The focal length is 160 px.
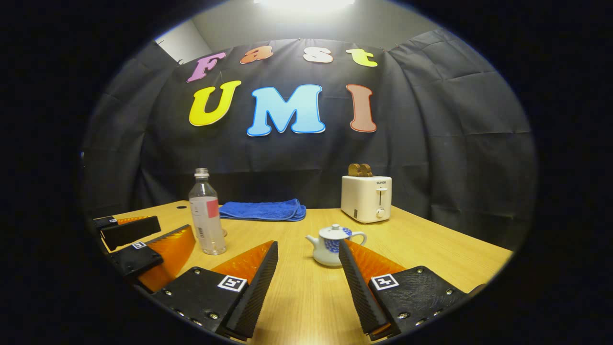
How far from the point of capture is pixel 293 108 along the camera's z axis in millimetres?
634

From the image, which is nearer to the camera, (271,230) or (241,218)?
(271,230)

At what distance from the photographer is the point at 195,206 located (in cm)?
22.4

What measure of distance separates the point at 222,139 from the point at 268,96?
0.32 m

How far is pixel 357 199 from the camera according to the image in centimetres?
46.8

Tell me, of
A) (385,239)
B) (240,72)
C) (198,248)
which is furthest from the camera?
(240,72)

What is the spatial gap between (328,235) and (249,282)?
0.621ft

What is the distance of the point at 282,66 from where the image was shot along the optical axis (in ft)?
2.10

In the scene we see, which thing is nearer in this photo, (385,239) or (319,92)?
(385,239)

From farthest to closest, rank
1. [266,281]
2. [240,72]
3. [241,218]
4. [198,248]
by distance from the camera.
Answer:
[240,72]
[241,218]
[198,248]
[266,281]

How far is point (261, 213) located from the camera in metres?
0.51

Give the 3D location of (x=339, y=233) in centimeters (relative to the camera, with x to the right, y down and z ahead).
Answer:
(5.7, 11.2, 24.1)

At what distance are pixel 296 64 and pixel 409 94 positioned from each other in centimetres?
67.9

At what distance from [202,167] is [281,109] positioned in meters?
0.49

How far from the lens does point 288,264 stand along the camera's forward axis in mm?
242

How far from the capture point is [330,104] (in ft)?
2.12

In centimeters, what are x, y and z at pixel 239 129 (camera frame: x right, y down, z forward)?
(-30.6, -24.1, 61.9)

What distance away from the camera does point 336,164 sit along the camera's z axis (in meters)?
0.66

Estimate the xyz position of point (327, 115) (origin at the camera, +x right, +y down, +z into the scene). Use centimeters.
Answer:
(9.7, -31.5, 64.7)

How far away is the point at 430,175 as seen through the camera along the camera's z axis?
1.806 ft

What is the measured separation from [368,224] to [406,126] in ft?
1.99

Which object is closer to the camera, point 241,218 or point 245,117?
point 241,218

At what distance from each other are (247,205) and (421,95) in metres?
1.12
